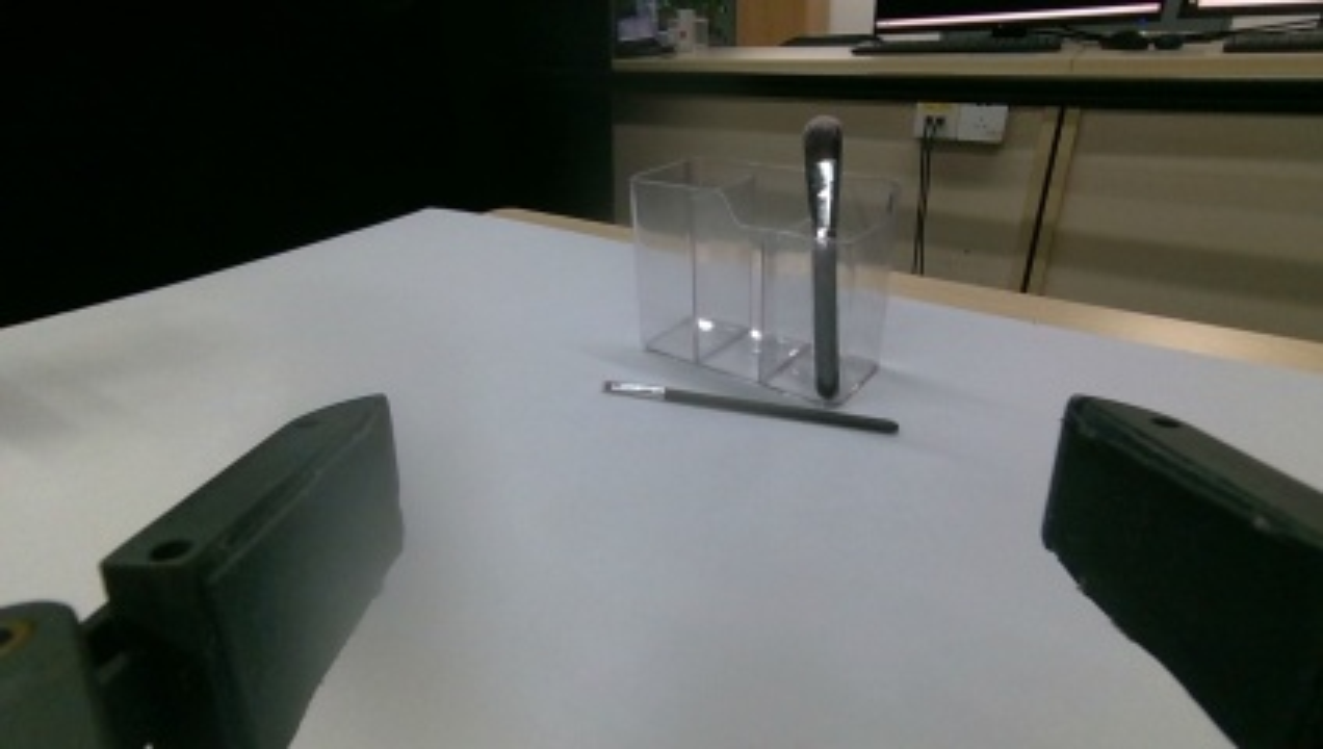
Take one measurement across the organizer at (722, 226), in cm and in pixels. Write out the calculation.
Actual size ≈ 13.0 cm
Opposite edges: (638, 267), (886, 294)
Size in the image = √((886 − 638)² + (294 − 267)²) = 249 px
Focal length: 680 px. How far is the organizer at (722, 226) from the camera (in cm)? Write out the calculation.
Depth = focal length × actual size / size in the image = 680 × 13.0 / 249 = 35.5 cm
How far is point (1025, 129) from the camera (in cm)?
131.8
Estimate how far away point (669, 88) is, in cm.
130.5
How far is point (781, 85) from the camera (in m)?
1.173
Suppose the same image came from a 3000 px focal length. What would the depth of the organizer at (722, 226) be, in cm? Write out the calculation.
Depth = focal length × actual size / size in the image = 3000 × 13.0 / 249 = 156.6 cm
